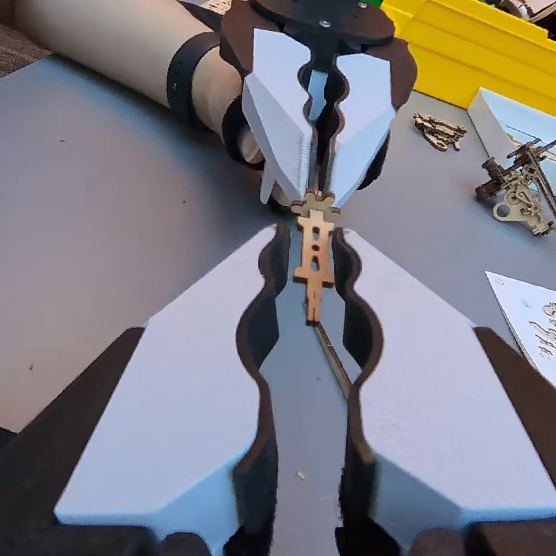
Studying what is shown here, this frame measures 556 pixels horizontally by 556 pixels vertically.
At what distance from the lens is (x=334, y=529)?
17.4 centimetres

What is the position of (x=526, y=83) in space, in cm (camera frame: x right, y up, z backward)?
(31.3, 24.5, -59.4)

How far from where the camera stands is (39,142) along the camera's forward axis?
11.66 inches

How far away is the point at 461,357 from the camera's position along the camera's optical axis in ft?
0.281

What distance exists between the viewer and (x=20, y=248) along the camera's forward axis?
231 millimetres

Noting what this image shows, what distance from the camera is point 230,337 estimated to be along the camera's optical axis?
0.093 metres

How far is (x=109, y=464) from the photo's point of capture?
0.072 metres

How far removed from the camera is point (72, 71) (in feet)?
1.238

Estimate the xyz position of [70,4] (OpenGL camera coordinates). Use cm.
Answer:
(-13.9, 18.8, -35.0)

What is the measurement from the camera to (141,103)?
369 millimetres

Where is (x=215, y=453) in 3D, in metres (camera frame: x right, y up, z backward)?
(-0.008, -0.025, -0.072)

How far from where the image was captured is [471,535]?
0.061m
